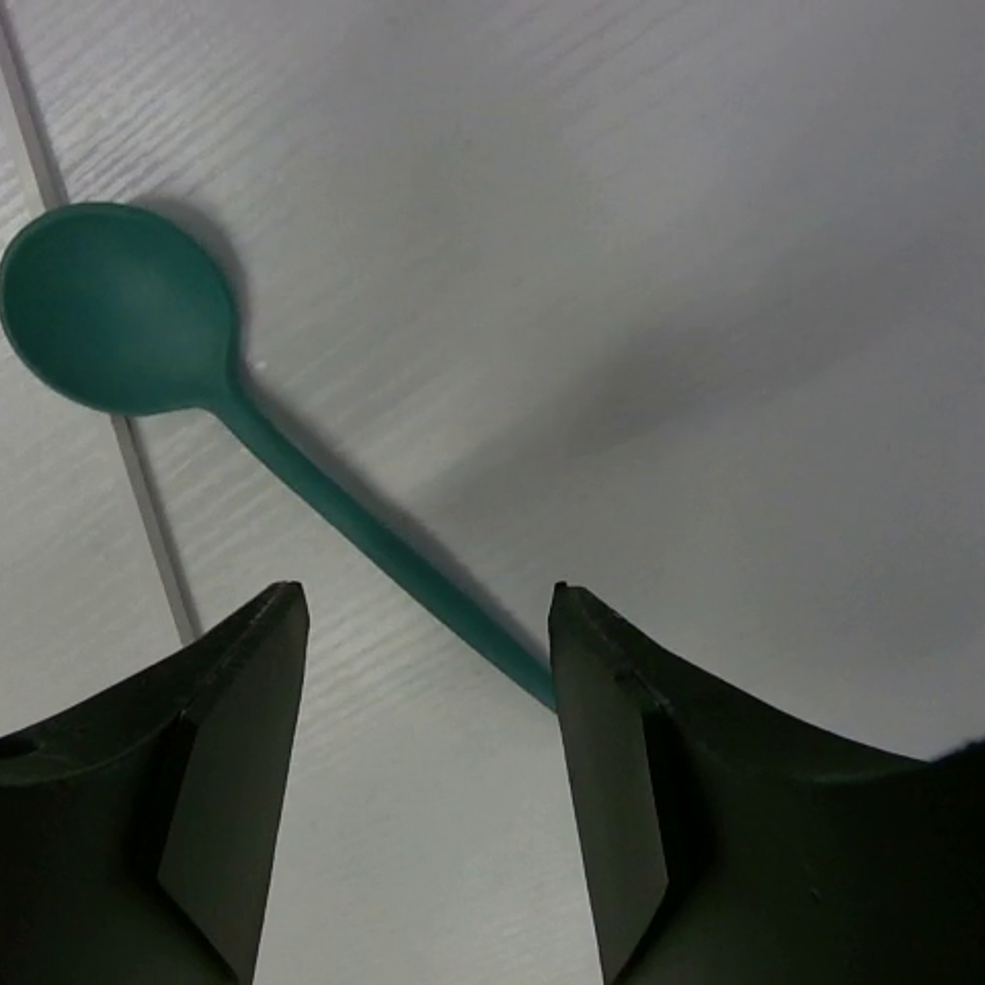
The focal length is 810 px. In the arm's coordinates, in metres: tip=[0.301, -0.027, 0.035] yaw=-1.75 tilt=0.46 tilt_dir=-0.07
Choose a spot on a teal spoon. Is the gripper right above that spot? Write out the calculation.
Teal spoon: pixel (113, 308)
Going straight down, the gripper lands at: (434, 525)
Error right in the image ≈ -0.059 m
Error up in the image ≈ 0.050 m
Image right, in the arm's axes = (cos(yaw), sin(yaw)) = (cos(-1.75), sin(-1.75)) = (-0.178, -0.984)
Image up, in the arm's axes = (-sin(yaw), cos(yaw)) = (0.984, -0.178)
Move = error right * image right + error up * image up = -0.059 * (-0.178, -0.984) + 0.050 * (0.984, -0.178) = (0.060, 0.049) m
Goal = tip + move = (0.301, -0.027) + (0.060, 0.049) = (0.361, 0.022) m
Length of the move = sqrt(0.060^2 + 0.049^2) = 0.077 m
Lined up (within 0.02 m)? 0.077 >= 0.02, so no
